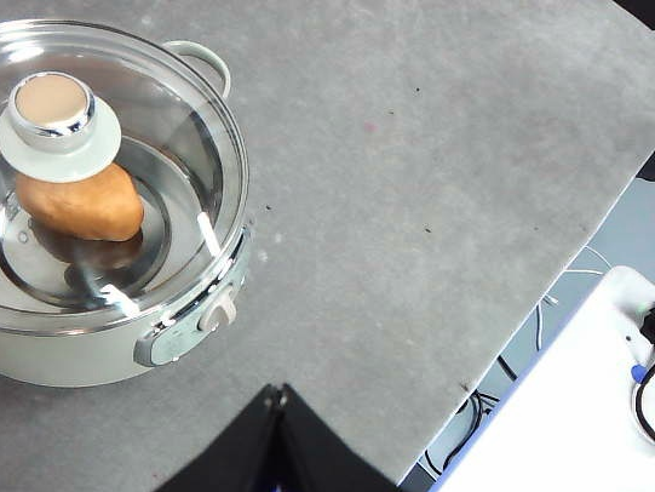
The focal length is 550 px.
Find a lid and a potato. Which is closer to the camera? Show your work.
Lid: pixel (63, 170), depth: about 32.6 cm
Potato: pixel (80, 201), depth: about 38.9 cm
Compare the depths: 32.6 < 38.9
Closer: lid
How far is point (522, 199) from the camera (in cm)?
59.7
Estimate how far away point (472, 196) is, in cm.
58.7
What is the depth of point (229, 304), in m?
0.390
